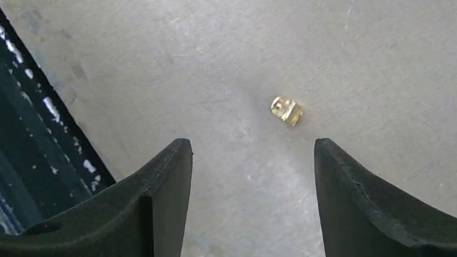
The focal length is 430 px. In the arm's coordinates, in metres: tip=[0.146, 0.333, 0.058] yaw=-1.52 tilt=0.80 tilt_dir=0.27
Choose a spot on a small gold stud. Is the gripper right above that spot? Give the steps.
Small gold stud: at (287, 110)
Spot straight below the gripper: (275, 122)
Error right in the image ≈ 0.005 m
Error up in the image ≈ 0.006 m
Image right, in the arm's axes = (cos(yaw), sin(yaw)) = (cos(-1.52), sin(-1.52)) = (0.051, -0.999)
Image up, in the arm's axes = (-sin(yaw), cos(yaw)) = (0.999, 0.051)
Move = error right * image right + error up * image up = 0.005 * (0.051, -0.999) + 0.006 * (0.999, 0.051) = (0.006, -0.005) m
New position = tip + move = (0.146, 0.333) + (0.006, -0.005) = (0.152, 0.328) m
Length of the move = sqrt(0.006^2 + (-0.005)^2) = 0.008 m
Lined up (within 0.02 m)? 0.008 < 0.02, so yes
